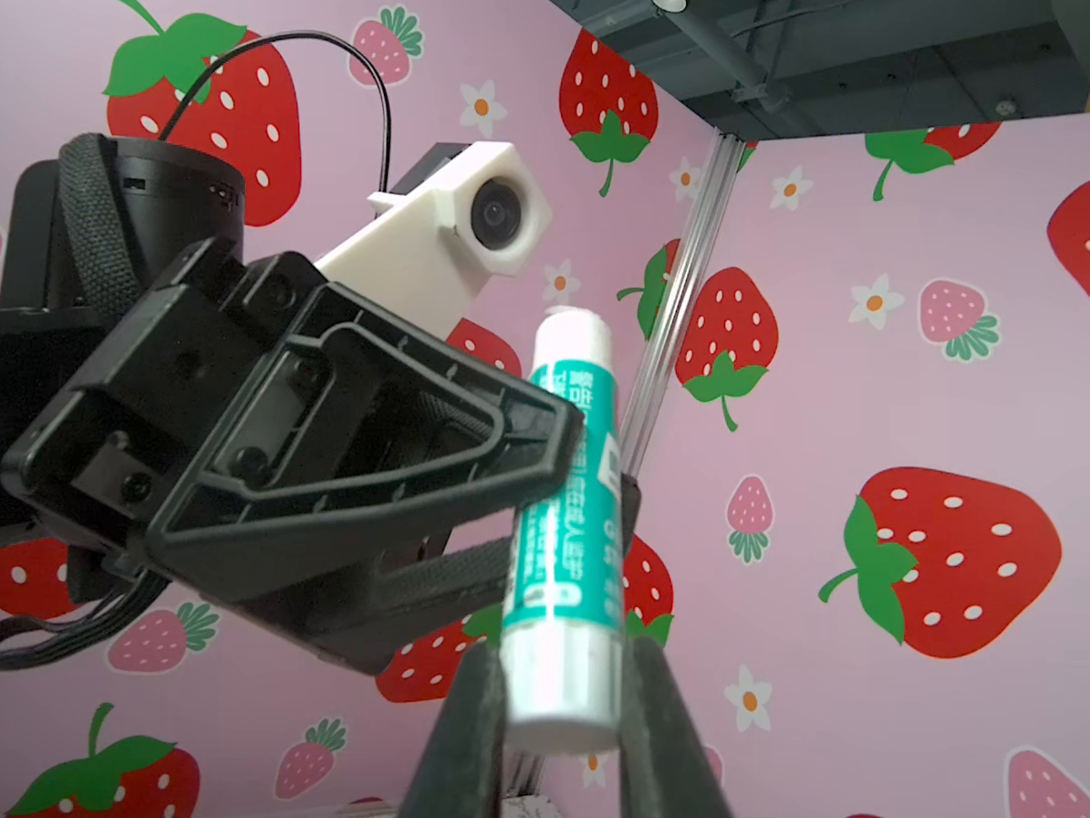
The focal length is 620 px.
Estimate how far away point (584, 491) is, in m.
0.108
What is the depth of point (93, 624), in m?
0.172
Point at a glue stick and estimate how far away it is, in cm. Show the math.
Position in the image: (565, 575)
Edges: (514, 530), (620, 530)
Apparent size = 620 - 514 = 106 px
Physical size: about 1.8 cm
Distance from the camera = focal length * physical size / apparent size = 620 * 1.8 / 106 = 10.5 cm
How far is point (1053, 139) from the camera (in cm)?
59.0
